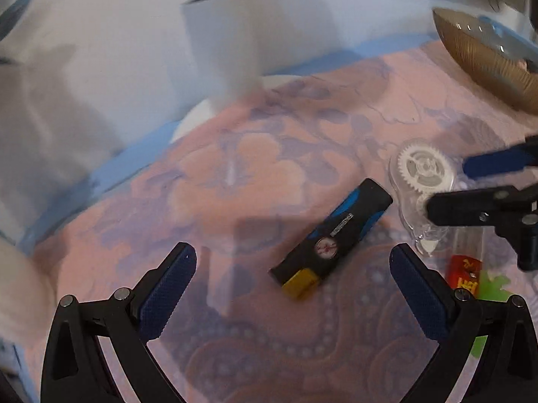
How wide is the black lighter, for grasping purposes (cm)?
About 2.2 cm.
From where this photo was taken, how far away is the black lighter (cm)?
About 11.1 cm.
